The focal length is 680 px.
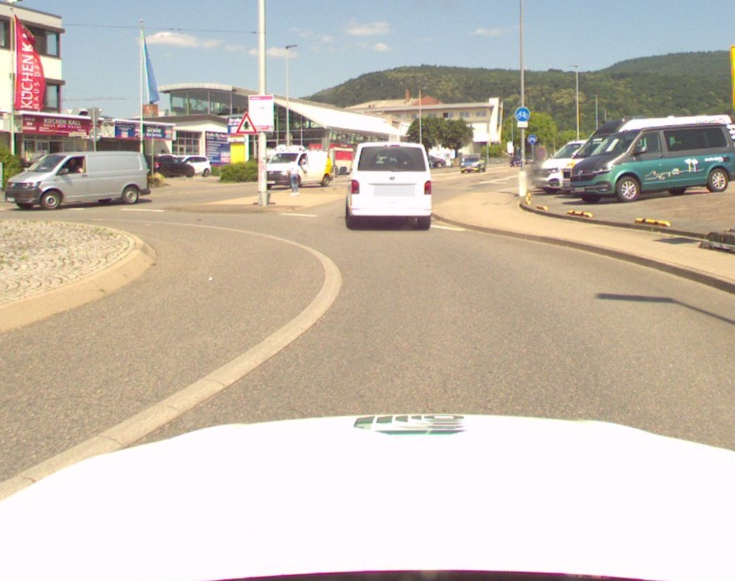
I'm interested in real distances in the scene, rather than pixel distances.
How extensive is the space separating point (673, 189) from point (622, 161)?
3.52 metres

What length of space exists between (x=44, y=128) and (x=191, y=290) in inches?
1534

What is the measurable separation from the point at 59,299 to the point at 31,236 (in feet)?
18.9

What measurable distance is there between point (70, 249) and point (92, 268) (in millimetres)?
2144

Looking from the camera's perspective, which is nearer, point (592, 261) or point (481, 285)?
point (481, 285)

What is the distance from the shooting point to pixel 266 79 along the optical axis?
22456 mm

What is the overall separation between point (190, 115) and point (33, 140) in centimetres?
1668

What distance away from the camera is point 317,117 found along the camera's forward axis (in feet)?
236

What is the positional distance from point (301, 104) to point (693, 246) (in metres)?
70.8

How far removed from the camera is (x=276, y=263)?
9587mm

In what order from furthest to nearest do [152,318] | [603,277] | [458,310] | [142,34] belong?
[142,34]
[603,277]
[458,310]
[152,318]

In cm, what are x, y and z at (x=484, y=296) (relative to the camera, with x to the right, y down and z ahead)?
(132, 4, 766)

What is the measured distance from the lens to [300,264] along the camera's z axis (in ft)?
31.4

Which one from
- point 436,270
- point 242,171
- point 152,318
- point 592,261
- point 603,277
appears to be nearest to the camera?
point 152,318

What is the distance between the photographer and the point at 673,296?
752 centimetres

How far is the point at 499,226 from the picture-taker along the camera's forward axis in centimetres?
1481

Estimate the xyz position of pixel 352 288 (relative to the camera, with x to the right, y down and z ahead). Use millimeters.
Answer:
(-160, -49, 8070)

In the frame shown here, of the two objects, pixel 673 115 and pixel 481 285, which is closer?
pixel 481 285

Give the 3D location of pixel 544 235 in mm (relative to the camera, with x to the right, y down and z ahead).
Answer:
(3436, -1067, 12960)

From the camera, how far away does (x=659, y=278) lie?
8.58m

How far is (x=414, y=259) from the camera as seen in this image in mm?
10407

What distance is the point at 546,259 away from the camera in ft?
34.5
